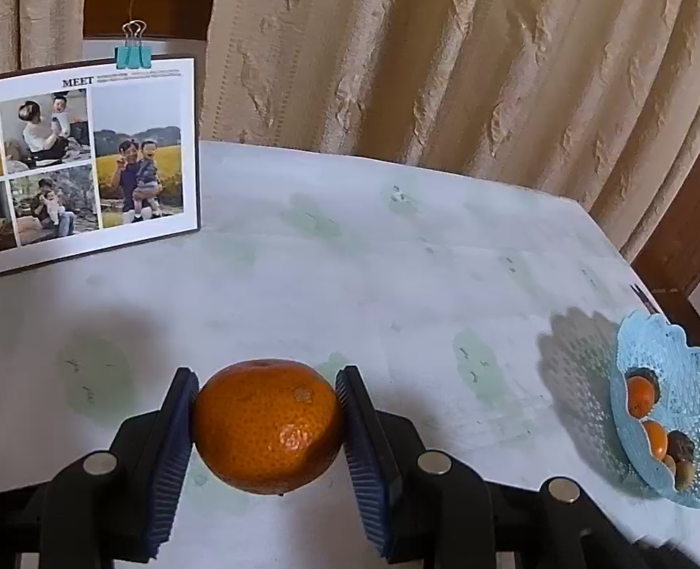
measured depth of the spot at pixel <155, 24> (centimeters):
52.8
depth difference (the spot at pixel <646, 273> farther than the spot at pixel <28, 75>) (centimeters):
140.6
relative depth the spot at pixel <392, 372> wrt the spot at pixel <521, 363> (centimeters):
-4.8
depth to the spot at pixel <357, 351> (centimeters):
31.1
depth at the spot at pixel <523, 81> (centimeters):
63.9
